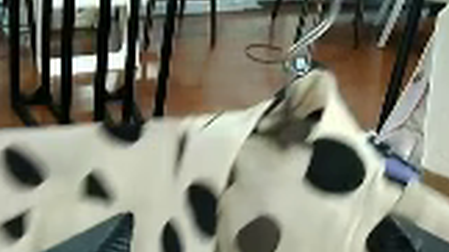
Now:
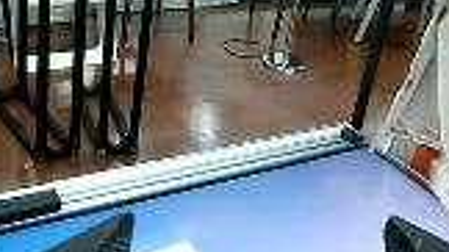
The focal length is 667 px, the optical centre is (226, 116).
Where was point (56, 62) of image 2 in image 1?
[79, 66]
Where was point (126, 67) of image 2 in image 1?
[147, 72]
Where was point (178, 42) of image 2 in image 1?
[200, 48]
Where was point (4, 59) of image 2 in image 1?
[28, 63]
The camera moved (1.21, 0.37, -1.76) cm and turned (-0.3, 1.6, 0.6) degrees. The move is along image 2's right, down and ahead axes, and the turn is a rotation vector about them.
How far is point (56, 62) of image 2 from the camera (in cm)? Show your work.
Same point in image 1: (79, 66)
Lens distortion: small
Corrected for the turn = (79, 66) rotated by (0.3, -1.6, -0.6) degrees = (59, 64)
Parallax in x = 59 - 56 = 3 px, too small to triangulate
Estimated depth ≈ 300.0 cm
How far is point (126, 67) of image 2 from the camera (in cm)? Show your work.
Same point in image 1: (147, 72)
Lens distortion: small
Corrected for the turn = (147, 72) rotated by (0.3, -1.6, -0.6) degrees = (128, 69)
Parallax in x = 128 - 126 = 2 px, too small to triangulate
Estimated depth ≈ 315.0 cm
